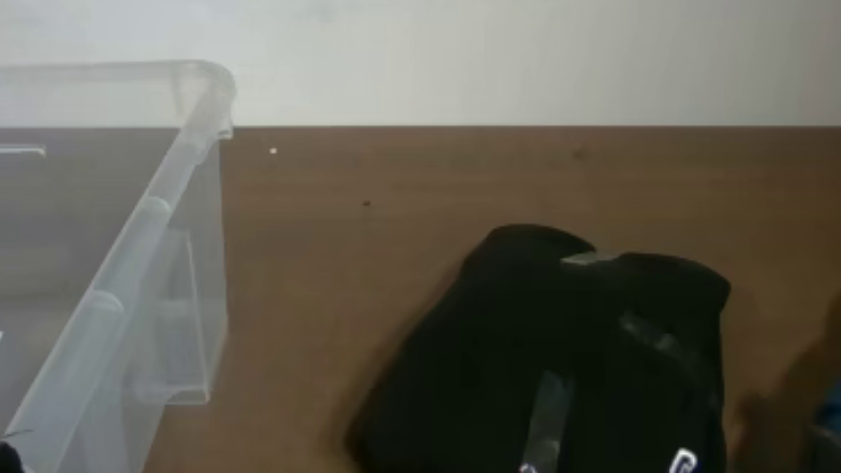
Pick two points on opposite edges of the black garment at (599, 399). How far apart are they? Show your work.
True size ≈ 13.0 cm
Edges: (410, 335), (724, 442)
Apparent size = sqrt((724 - 410)^2 + (442 - 335)^2) = 332 px
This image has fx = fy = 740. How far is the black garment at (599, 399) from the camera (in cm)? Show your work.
Depth = focal length * true size / apparent size = 740 * 13.0 / 332 = 29.0 cm
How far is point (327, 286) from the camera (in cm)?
43.3
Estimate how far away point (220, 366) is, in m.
0.374
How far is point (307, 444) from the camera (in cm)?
32.8
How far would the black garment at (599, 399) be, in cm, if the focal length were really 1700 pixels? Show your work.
Depth = focal length * true size / apparent size = 1700 * 13.0 / 332 = 66.6 cm
